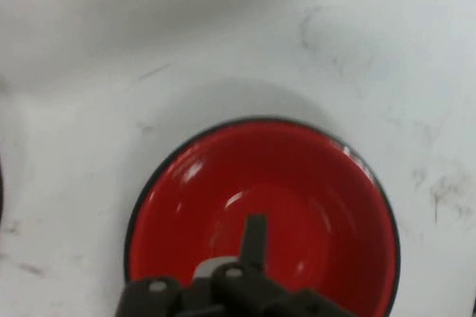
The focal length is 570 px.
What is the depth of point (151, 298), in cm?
11.7
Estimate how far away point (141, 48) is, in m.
0.405
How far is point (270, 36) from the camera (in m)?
0.409
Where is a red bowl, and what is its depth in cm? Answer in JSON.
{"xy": [332, 245], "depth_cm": 38.0}
